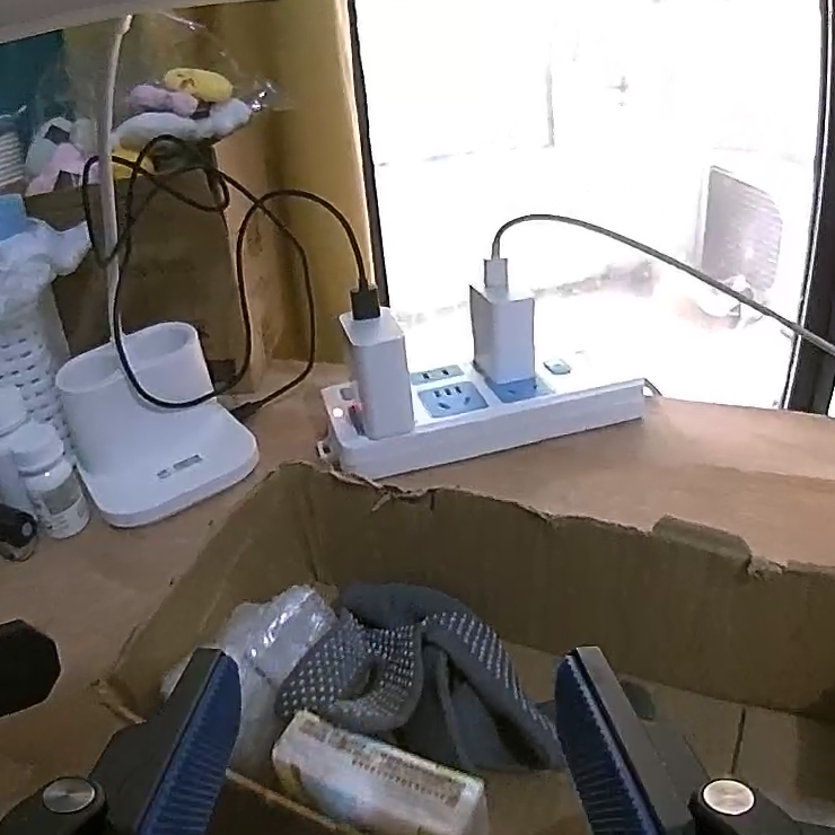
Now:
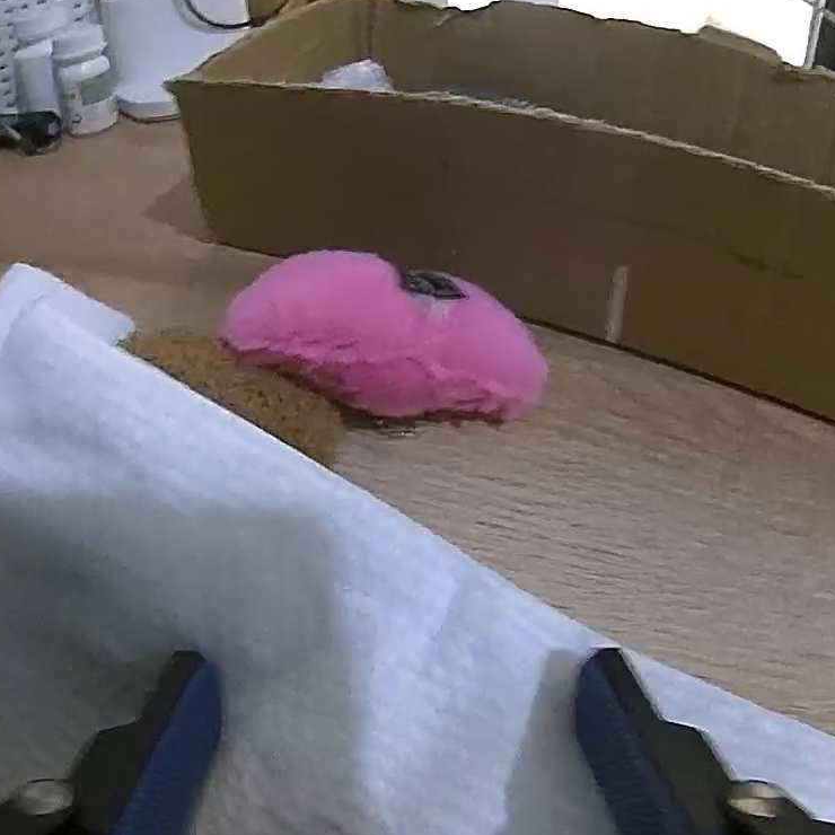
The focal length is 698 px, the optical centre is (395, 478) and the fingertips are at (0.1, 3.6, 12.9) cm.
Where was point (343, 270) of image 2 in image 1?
out of view
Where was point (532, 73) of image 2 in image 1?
[478, 565]
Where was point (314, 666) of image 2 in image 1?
out of view
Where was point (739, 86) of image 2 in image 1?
[699, 590]
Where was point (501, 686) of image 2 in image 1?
out of view
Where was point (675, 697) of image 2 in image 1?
out of view
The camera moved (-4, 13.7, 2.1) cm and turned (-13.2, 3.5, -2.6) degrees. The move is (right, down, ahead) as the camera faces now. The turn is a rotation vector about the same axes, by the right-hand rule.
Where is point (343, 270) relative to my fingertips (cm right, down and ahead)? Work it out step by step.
Same point in image 1: out of view, so can't triangulate
Depth by eye ≈ 14.5 cm
Right of the camera ≈ -1.1 cm
Down from the camera ≈ -4.5 cm
Offset = (right, down, depth) − fingertips = (-1.1, -4.5, 14.5) − (0.1, 3.6, 12.9) = (-1.2, -8.1, 1.6) cm
Between the fingers? no
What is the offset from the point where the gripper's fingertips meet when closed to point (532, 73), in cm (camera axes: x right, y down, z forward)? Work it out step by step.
Same point in image 1: (478, 565)
Lens distortion: too large to triangulate
Depth by eye ≈ 24.2 cm
Right of the camera ≈ 5.5 cm
Down from the camera ≈ -16.2 cm
Offset = (right, down, depth) − fingertips = (5.5, -16.2, 24.2) − (0.1, 3.6, 12.9) = (5.4, -19.8, 11.3) cm
Between the fingers? no
